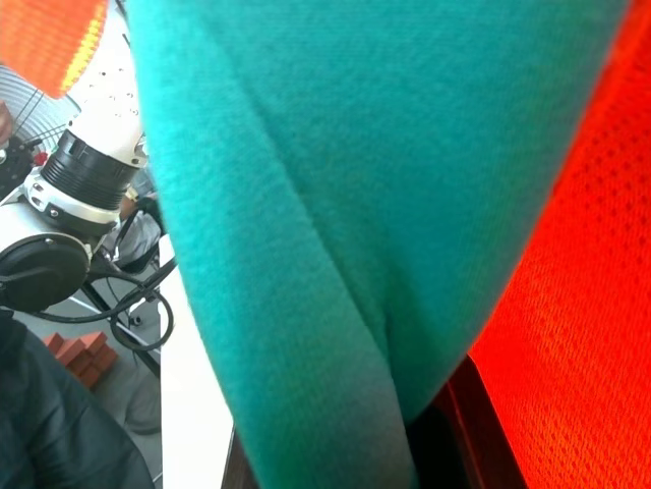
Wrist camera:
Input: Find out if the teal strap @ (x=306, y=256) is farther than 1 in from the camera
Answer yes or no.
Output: Yes.
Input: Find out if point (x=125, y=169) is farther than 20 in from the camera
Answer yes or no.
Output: No.
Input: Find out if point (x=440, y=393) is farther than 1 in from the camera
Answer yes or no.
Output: Yes.
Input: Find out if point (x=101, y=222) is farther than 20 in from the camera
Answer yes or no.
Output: No.
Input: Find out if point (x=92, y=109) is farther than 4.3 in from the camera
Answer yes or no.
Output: Yes.
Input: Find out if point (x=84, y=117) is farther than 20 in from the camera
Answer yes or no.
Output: No.
